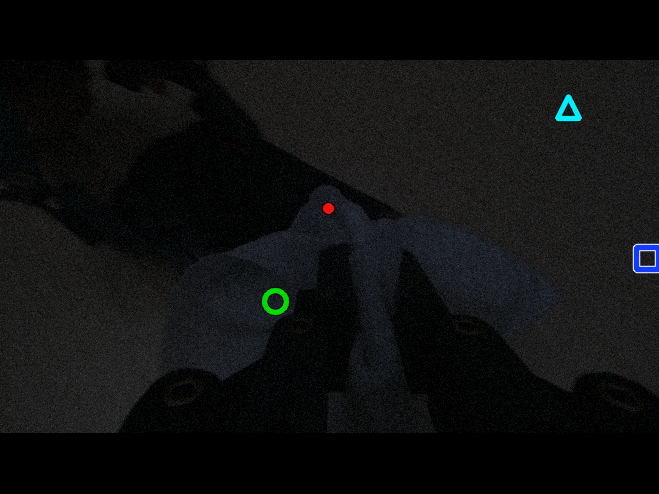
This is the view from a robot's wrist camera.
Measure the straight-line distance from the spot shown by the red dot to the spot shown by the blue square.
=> They're about 17.7cm apart.
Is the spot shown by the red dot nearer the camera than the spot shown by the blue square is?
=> Yes.
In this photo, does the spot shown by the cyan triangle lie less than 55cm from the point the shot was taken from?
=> Yes.
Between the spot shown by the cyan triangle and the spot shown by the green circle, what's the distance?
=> About 27.2cm.
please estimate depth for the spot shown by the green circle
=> The spot shown by the green circle sits about 9.7cm away.
